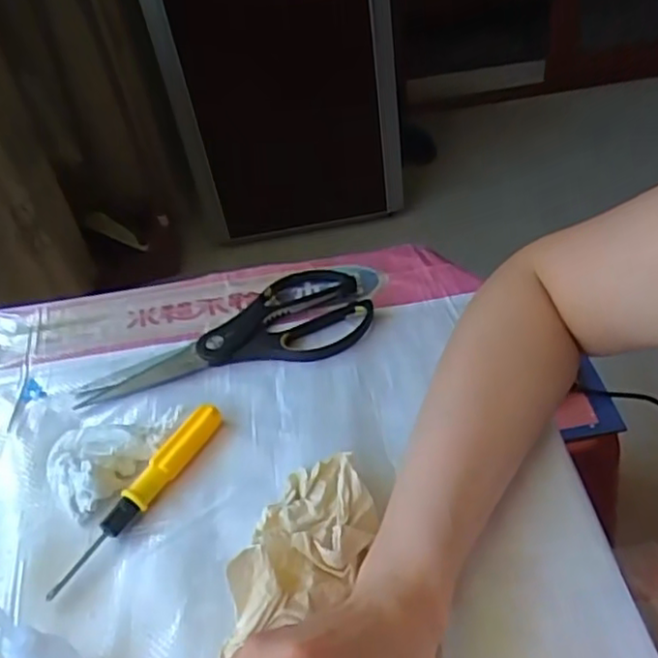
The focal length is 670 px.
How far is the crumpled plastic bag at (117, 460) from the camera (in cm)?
42.3
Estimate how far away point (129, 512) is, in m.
0.40
